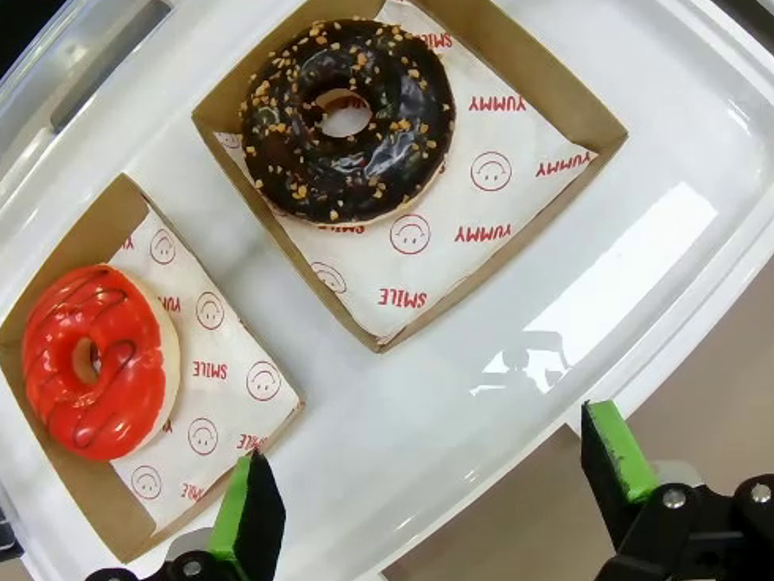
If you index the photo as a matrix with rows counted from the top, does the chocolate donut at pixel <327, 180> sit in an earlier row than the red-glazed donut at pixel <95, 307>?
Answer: yes
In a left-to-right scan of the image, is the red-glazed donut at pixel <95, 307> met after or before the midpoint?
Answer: before
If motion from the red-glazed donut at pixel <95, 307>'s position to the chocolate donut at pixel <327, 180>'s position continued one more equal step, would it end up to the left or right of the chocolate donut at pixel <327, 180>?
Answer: right
